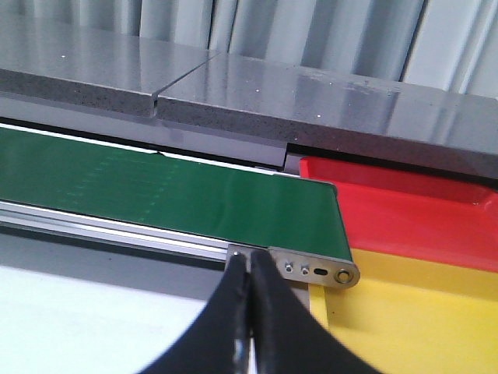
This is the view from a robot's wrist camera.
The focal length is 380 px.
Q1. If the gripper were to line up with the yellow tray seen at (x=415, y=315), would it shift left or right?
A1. right

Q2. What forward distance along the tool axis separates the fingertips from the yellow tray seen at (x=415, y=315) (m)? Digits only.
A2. 0.200

